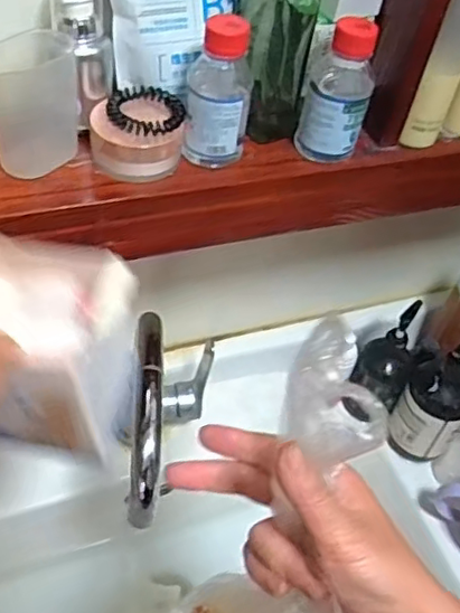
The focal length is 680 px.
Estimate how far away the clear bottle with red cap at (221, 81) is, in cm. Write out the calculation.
Edges: (222, 13), (214, 168)
True size ≈ 10.5 cm
Size in pixels = √((222 − 214)² + (168 − 13)²) = 155 px
Depth = focal length × true size ÷ size in pixels = 680 × 10.5 ÷ 155 = 46.1 cm
